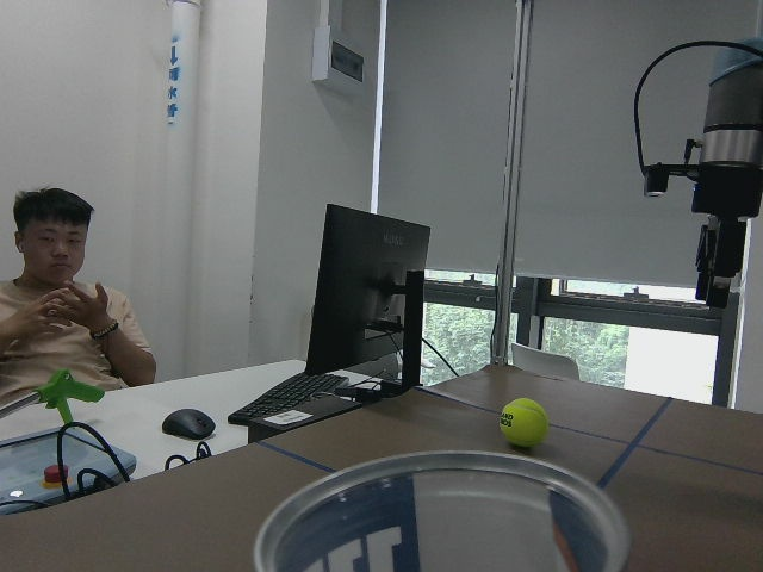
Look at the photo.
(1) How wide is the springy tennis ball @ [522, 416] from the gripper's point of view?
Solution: Roughly 66 mm.
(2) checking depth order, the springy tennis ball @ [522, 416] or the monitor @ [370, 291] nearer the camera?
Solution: The springy tennis ball.
